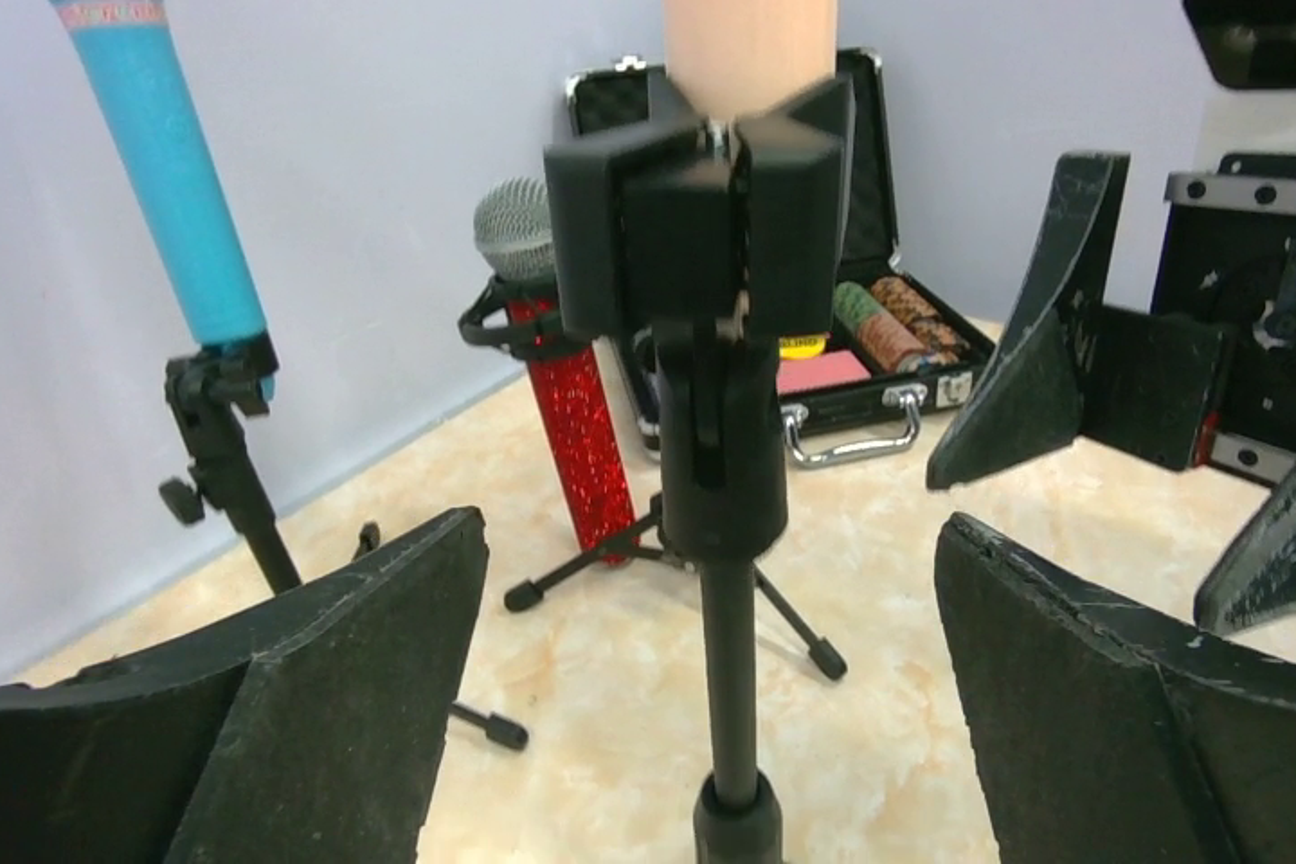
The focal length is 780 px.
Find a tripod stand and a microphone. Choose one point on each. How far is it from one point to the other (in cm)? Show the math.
Tripod stand: pixel (215, 378), depth ≈ 33.0 cm
Microphone: pixel (512, 220), depth ≈ 38.2 cm
Gap across the image ≈ 14.1 cm
Depth gap = 38.2 - 33.0 = 5.2 cm
Distance = √(gap across the image² + depth gap²) = √(14.1² + 5.2²) = 15.0 cm
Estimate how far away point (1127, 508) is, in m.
0.512
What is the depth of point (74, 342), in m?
0.455
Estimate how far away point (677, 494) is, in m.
0.142
